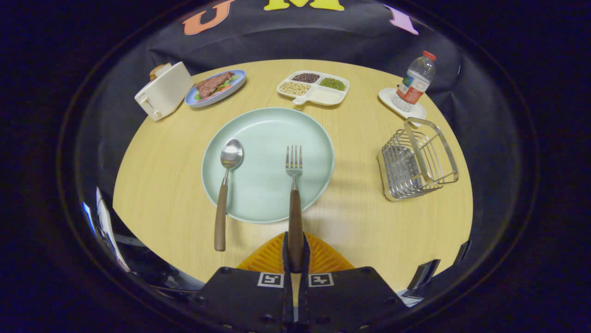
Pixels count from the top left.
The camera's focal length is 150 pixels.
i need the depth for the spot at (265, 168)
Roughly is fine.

9 in

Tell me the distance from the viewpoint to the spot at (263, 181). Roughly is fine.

8 in

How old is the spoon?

Can't tell from the photo.

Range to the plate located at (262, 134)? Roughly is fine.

10 in

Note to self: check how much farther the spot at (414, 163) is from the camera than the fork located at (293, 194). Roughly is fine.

1 in

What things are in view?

There is a fork, a spoon, a pale green plate, a wire basket, a bottle, a divided dish of beans or grains, a plate of food and a white toaster-like object on a table.

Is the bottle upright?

Yes, it is.

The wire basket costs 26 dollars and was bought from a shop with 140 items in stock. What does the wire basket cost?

The wire basket costs 26 dollars.

